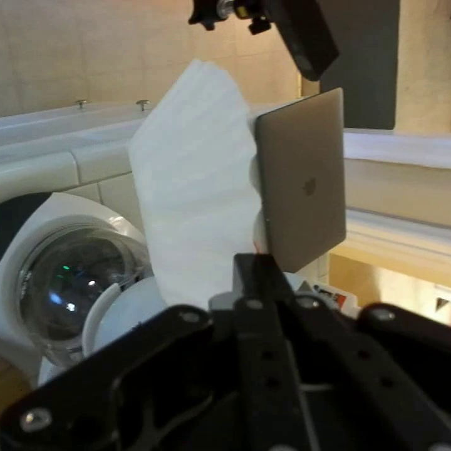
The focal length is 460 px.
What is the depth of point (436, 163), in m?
1.591
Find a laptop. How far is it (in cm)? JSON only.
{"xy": [299, 130], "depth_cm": 79.0}
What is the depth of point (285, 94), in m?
2.069
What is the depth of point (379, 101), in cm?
214.0
